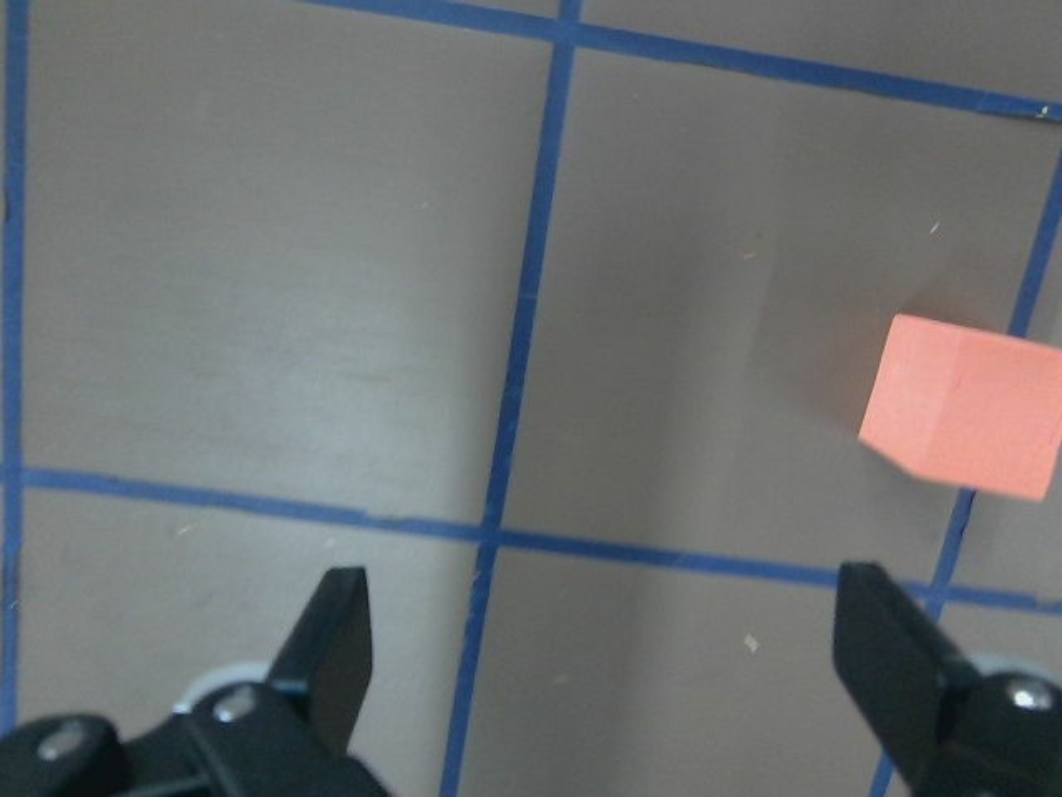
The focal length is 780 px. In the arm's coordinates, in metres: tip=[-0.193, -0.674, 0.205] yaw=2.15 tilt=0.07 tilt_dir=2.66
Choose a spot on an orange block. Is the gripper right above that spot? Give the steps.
Orange block: pixel (964, 410)
Spot straight below the gripper: (552, 395)
Gap right in the image: about 0.170 m
Gap up in the image: about 0.001 m
Image right, in the arm's axes = (cos(yaw), sin(yaw)) = (cos(2.15), sin(2.15)) = (-0.547, 0.837)
Image up, in the arm's axes = (-sin(yaw), cos(yaw)) = (-0.837, -0.547)
Move = gap right * image right + gap up * image up = 0.170 * (-0.547, 0.837) + 0.001 * (-0.837, -0.547) = (-0.094, 0.142) m
New position = tip + move = (-0.193, -0.674) + (-0.094, 0.142) = (-0.287, -0.532) m
Length of the move = sqrt((-0.094)^2 + 0.142^2) = 0.170 m
Lined up (within 0.02 m)? 0.170 >= 0.02, so no
